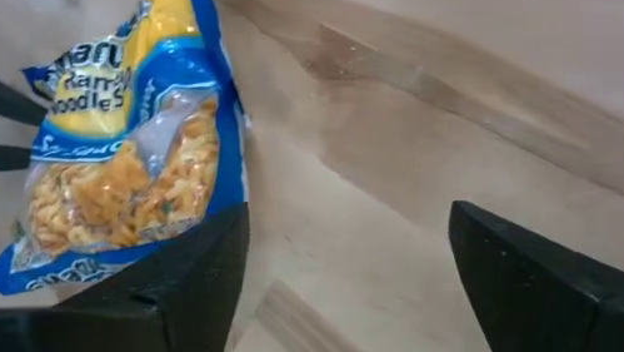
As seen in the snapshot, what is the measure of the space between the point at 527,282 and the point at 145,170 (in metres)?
0.131

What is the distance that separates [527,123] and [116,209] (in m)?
0.148

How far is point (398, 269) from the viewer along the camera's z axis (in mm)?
134

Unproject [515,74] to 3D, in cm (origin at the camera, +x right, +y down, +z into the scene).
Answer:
(6.4, -3.2, 12.4)

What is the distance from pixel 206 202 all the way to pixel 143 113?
0.144ft

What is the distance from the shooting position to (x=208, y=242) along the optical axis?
0.265ft

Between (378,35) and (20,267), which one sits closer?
(378,35)

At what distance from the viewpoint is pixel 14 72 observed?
0.263 meters

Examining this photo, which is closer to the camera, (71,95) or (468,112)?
(468,112)

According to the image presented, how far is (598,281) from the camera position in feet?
0.211

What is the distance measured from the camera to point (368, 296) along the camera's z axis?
13.8cm

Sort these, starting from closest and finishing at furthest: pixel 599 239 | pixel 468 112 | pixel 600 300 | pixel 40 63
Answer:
pixel 600 300
pixel 599 239
pixel 468 112
pixel 40 63

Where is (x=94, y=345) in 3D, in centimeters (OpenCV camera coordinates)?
(-2.4, 1.8, 4.6)

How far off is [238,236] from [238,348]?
8.3 centimetres

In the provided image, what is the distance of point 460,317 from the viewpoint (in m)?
0.124

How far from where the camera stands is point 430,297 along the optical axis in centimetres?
12.8

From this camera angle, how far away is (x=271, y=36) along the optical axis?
170 mm

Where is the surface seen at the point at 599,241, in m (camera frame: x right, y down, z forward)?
(0.080, 0.018, 0.110)

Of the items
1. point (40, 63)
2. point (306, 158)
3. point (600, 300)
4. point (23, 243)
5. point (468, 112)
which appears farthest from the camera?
point (40, 63)

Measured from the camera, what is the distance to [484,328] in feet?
0.298

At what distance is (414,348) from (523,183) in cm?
6.1

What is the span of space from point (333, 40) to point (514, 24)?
0.064 m

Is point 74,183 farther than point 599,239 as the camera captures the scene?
Yes
